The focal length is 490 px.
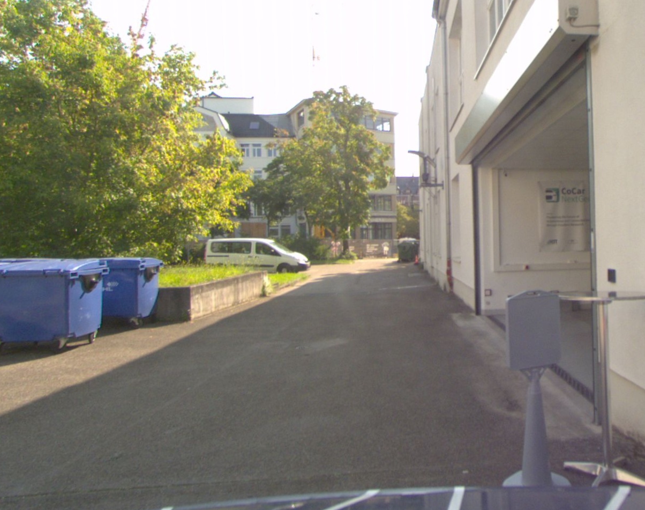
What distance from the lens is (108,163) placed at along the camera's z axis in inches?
554

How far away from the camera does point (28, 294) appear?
334 inches

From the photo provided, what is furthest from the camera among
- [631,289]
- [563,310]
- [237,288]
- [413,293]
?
[413,293]

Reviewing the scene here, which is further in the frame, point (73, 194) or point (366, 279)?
point (366, 279)

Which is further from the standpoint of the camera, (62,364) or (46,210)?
(46,210)

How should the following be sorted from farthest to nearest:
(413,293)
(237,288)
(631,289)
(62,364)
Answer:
1. (413,293)
2. (237,288)
3. (62,364)
4. (631,289)

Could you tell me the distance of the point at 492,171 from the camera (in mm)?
9474

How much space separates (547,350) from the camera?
2514 millimetres

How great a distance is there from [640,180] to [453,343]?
567 cm

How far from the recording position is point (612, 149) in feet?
10.3

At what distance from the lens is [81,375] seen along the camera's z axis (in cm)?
781

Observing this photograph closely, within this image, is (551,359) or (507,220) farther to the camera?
(507,220)

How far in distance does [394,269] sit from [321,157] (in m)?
17.2

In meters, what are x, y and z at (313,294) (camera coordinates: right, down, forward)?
(-0.08, 1.34, 17.43)

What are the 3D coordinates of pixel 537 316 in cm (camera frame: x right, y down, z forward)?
(448, 130, 940)

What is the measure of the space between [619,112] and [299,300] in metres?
13.2

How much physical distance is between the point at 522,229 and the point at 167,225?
1052 centimetres

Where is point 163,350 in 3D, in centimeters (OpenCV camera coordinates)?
(-239, 156, 909)

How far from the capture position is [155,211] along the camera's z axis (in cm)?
1450

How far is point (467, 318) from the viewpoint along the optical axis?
1012 cm

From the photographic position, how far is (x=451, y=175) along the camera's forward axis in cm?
1295

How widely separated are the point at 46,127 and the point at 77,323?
5348mm

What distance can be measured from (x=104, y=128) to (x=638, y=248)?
12710 mm
